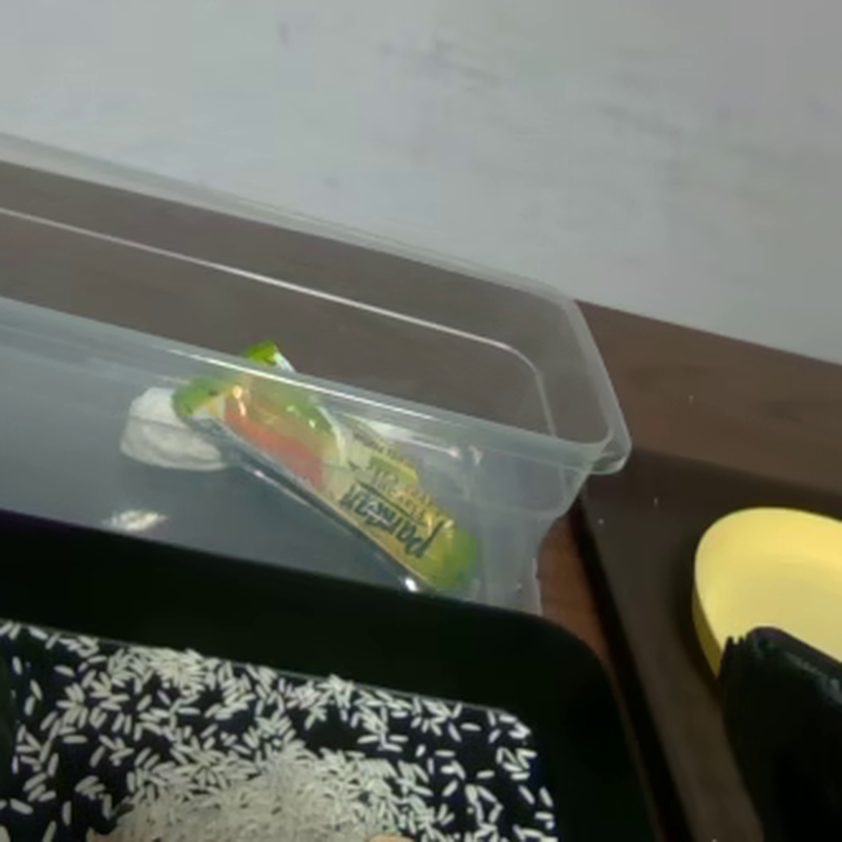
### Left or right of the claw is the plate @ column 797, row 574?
right

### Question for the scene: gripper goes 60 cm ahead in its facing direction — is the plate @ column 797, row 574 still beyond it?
nope

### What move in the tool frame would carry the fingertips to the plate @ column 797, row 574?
21.6 cm to the right, 18.9 cm down, 25.2 cm forward

